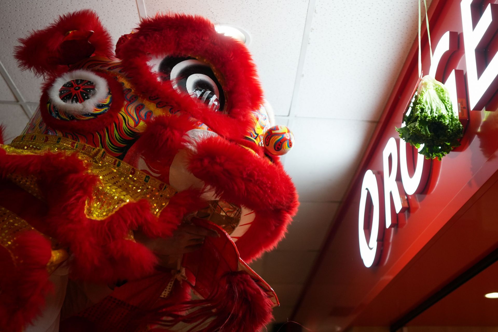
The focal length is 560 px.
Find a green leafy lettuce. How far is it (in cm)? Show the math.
Location: (431, 121)
Endpoints: (428, 75), (435, 157)
Size in the image = sqrt((435 - 428)**2 + (157 - 75)**2) = 82 px
Real size ~ 21.5 cm
Distance from the camera = focal length * real size / size in the image = 560 * 21.5 / 82 = 146.8 cm
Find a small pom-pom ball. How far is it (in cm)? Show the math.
Location: (278, 140)
Endpoints: (264, 146), (293, 134)
Size in the image = sqrt((293 - 264)**2 + (146 - 134)**2) = 31 px
Real size ~ 7.3 cm
Distance from the camera = focal length * real size / size in the image = 560 * 7.3 / 31 = 131.9 cm
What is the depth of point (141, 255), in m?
1.15
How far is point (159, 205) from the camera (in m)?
1.24
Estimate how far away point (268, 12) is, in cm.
191.0
